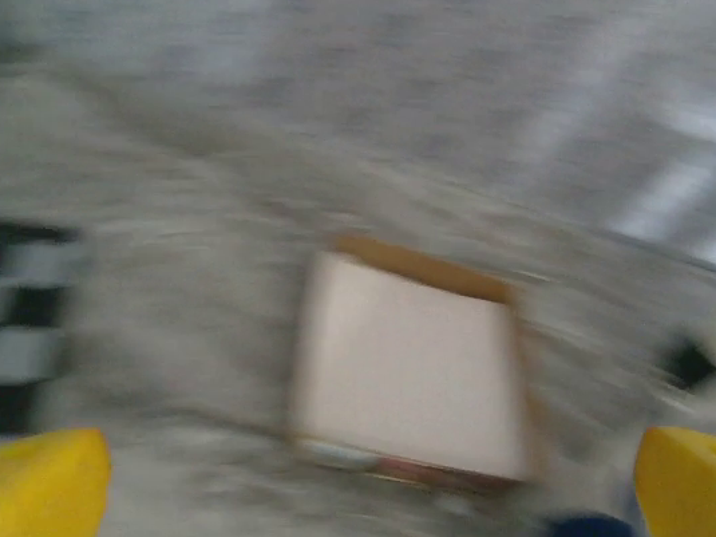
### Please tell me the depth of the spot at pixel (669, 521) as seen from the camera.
Around 8.3 cm.

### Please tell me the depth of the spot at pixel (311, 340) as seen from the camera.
Around 46.8 cm.

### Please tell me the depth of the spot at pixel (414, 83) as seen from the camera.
Around 64.6 cm.

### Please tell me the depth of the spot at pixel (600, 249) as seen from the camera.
Around 73.7 cm.

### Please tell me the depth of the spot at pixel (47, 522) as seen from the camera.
Around 7.8 cm.

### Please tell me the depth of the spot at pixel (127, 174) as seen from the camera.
Around 54.4 cm.

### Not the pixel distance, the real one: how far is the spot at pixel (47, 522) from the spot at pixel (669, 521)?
Around 9.6 cm.

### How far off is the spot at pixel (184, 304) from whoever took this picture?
Around 47.8 cm.

